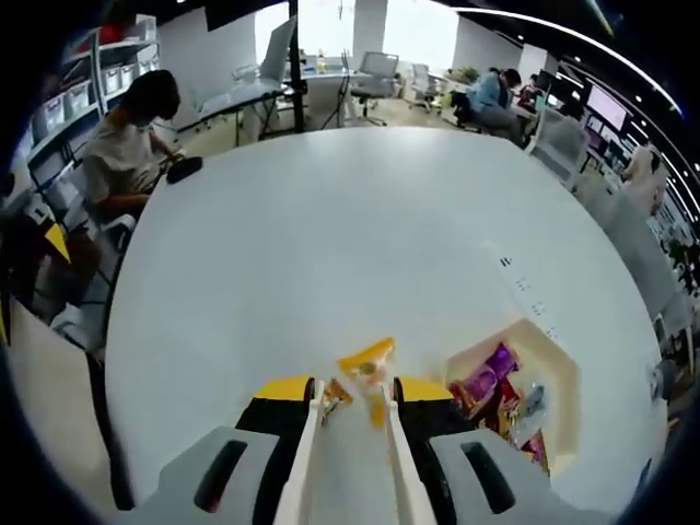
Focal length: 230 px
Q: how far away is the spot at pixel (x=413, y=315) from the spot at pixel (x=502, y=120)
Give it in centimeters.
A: Around 219.3 centimeters
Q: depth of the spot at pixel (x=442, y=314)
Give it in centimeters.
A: Around 23.5 centimeters
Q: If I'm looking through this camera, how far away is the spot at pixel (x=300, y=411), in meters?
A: Around 0.068 meters
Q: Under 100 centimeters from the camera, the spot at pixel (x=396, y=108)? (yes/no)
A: No
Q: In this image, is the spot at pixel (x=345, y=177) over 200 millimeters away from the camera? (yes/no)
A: Yes
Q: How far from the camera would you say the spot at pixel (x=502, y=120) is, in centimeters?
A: Around 141.8 centimeters
